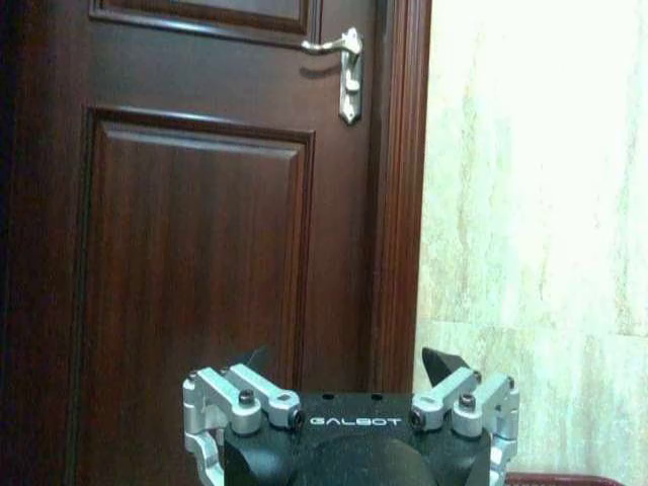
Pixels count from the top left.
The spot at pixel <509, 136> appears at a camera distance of 60.5 cm.
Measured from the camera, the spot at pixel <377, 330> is 58.0 cm away.
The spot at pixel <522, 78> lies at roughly 60.9 cm from the camera.
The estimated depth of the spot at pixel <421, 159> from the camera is 57.1 cm.
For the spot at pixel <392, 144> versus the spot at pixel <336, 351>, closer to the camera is the spot at pixel <392, 144>.
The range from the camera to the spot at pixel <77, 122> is 62.3 cm.
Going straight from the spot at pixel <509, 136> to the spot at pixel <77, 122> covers 80.9 cm.
